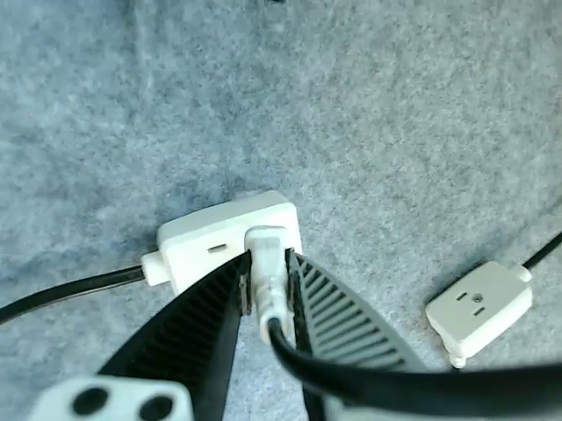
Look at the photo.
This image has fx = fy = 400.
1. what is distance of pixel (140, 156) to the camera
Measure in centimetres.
13.5 cm
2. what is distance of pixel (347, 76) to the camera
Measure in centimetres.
14.9 cm
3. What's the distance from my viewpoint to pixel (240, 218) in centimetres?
13.5 cm
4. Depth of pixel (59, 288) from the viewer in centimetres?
14.0 cm
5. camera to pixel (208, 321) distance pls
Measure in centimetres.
9.7 cm
